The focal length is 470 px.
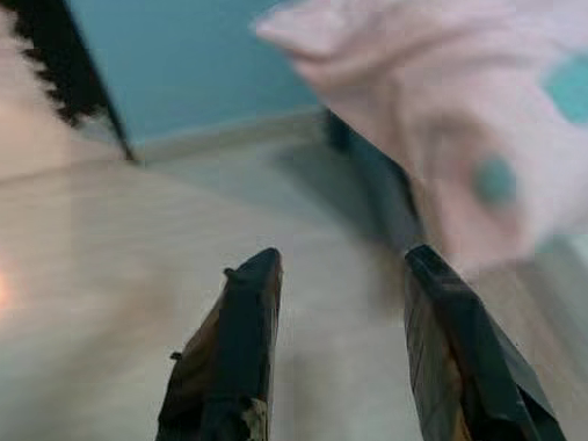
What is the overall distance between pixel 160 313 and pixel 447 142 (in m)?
0.656

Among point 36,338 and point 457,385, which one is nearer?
point 457,385

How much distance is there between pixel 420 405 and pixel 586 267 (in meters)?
0.319

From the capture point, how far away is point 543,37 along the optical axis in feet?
1.023

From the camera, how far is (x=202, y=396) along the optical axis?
66mm

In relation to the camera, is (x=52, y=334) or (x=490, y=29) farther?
(x=52, y=334)

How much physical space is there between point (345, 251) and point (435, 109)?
1.919ft

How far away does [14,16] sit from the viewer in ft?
2.861

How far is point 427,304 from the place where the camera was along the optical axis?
0.272ft

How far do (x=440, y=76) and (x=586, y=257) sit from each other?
17.2 cm

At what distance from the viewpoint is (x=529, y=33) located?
31.5 centimetres

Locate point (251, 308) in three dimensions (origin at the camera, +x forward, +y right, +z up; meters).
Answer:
(0.078, -0.007, -0.014)

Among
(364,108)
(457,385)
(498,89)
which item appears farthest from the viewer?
(364,108)

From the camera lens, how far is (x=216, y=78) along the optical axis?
0.909m

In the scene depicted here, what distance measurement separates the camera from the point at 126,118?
3.006 feet

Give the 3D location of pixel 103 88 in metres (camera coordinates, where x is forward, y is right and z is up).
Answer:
(0.862, -0.350, 0.242)

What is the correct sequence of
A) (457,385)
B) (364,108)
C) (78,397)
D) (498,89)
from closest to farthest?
(457,385) < (498,89) < (364,108) < (78,397)

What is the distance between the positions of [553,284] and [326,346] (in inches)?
19.52

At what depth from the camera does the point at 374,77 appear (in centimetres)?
37.9

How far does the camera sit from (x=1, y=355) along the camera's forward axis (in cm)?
82.7

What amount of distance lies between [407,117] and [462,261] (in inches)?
4.30

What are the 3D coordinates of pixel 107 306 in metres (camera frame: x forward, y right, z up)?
(0.847, -0.334, -0.154)

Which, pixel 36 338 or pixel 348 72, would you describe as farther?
pixel 36 338
